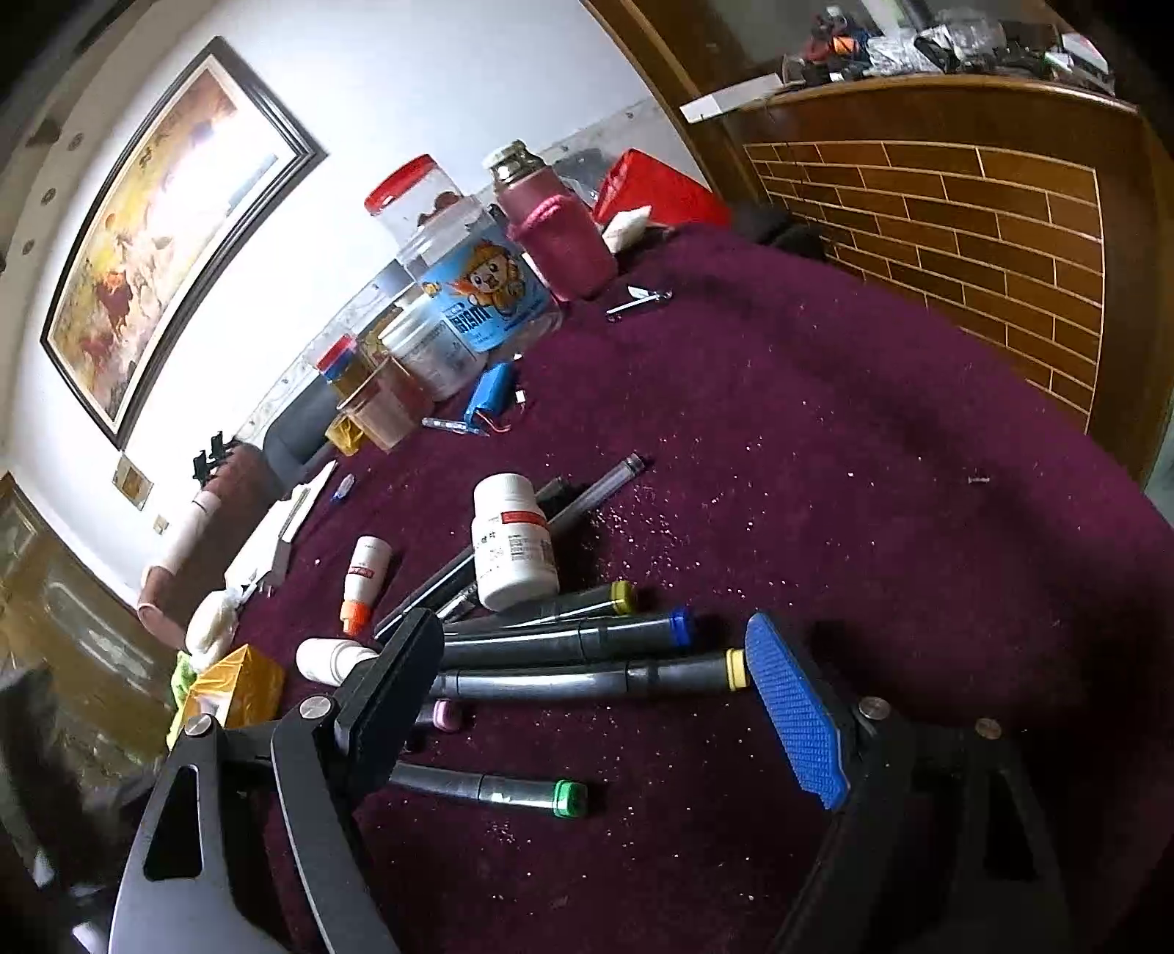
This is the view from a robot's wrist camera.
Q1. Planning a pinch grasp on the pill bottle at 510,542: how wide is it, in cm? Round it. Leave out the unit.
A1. 3

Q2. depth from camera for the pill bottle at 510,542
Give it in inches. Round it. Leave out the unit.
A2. 7

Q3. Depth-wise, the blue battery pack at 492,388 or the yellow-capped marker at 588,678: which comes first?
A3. yellow-capped marker

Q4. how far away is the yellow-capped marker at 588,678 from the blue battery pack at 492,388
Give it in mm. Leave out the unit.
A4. 281

